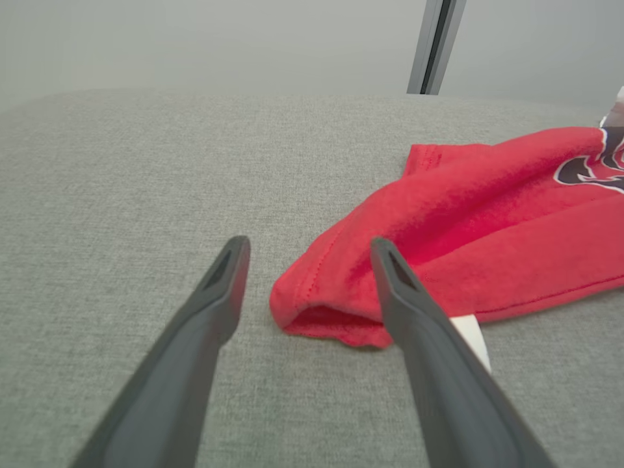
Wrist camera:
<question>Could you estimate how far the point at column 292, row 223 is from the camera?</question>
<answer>Around 18.5 centimetres</answer>
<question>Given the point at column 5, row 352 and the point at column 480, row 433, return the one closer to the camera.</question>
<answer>The point at column 480, row 433</answer>
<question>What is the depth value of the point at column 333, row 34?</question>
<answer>Around 58.0 centimetres</answer>
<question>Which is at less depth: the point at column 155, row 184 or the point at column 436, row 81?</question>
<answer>The point at column 155, row 184</answer>
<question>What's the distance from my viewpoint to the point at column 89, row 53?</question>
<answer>Around 61.2 centimetres</answer>
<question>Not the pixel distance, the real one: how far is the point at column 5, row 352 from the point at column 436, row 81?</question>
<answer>Around 74.1 centimetres</answer>
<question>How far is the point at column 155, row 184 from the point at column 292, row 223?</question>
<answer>Around 10.1 centimetres</answer>
